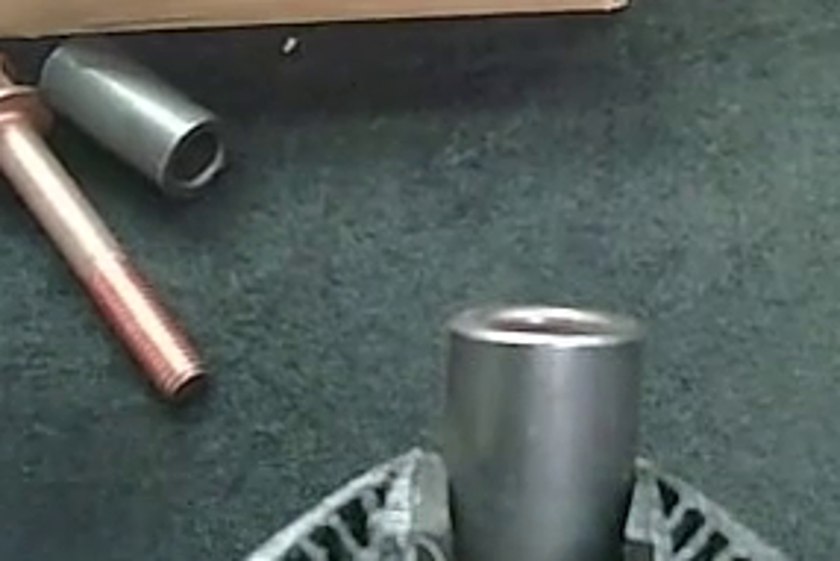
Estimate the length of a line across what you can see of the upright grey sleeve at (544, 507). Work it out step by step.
Real span ≈ 1.7 cm
Opposite edges: (446, 502), (625, 512)
Span in pixels = √((625 - 446)² + (512 - 502)²) = 179 px
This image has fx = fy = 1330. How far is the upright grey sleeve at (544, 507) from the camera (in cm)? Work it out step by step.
Depth = focal length · real span / span in pixels = 1330 · 1.7 / 179 = 12.6 cm
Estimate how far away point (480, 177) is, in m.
0.259
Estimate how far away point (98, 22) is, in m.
0.265
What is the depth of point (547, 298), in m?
0.247
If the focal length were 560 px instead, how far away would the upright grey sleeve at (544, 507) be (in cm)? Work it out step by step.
Depth = focal length · real span / span in pixels = 560 · 1.7 / 179 = 5.3 cm
